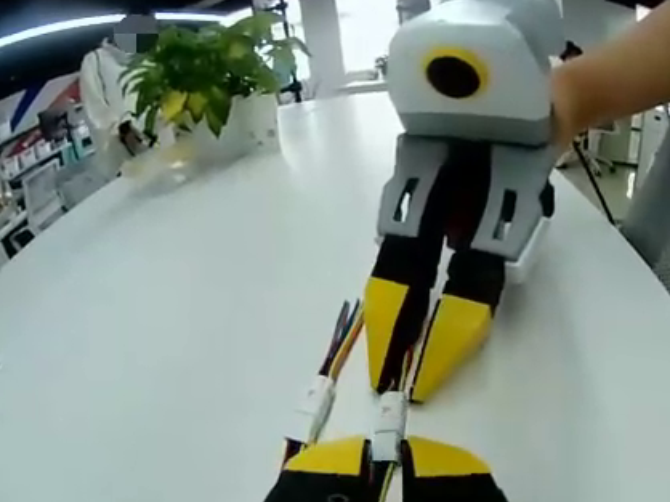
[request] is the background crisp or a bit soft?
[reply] a bit soft and blurry
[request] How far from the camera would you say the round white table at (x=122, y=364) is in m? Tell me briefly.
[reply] 0.189 m from the camera.
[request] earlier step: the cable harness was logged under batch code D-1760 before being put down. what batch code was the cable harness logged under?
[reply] batch code D-1760
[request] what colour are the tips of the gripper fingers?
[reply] the gripper fingertips are yellow and black.
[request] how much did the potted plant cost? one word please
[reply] unknown
